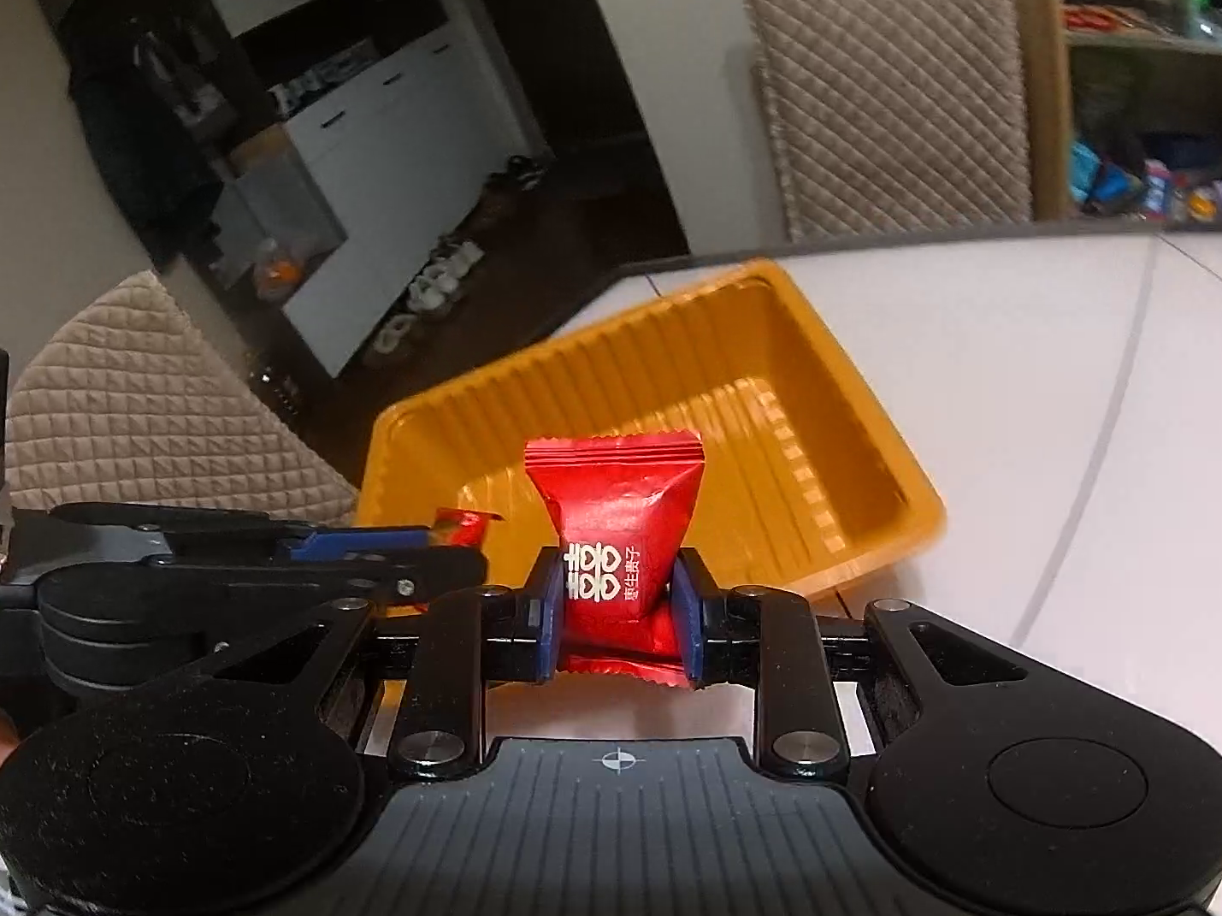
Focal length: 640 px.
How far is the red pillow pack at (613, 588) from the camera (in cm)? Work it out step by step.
Actual size ≈ 5.3 cm
Edge pixels: (613, 436), (613, 672)
Apparent size = 672 − 436 = 236 px
Depth = focal length × actual size / apparent size = 640 × 5.3 / 236 = 14.4 cm
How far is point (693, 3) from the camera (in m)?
1.055
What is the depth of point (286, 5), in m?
1.752
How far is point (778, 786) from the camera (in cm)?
5.2
